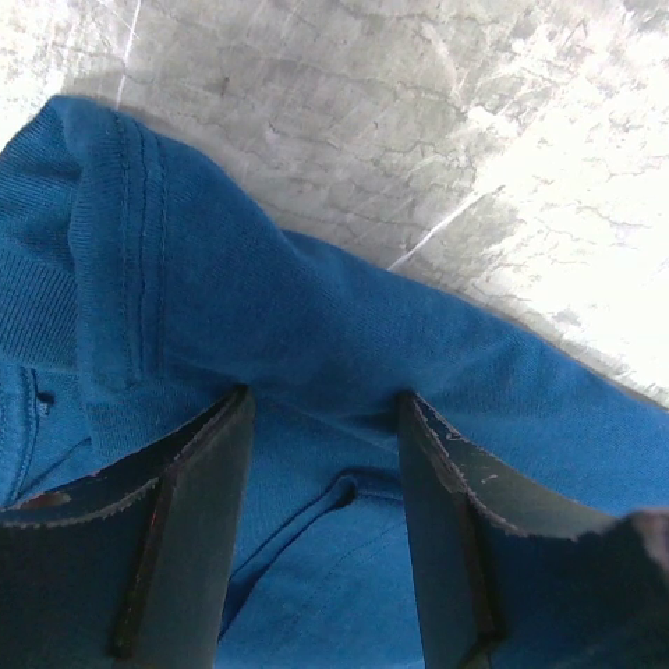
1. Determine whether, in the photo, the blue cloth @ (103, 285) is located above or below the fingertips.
above
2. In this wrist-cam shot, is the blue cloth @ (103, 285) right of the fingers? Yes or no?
no
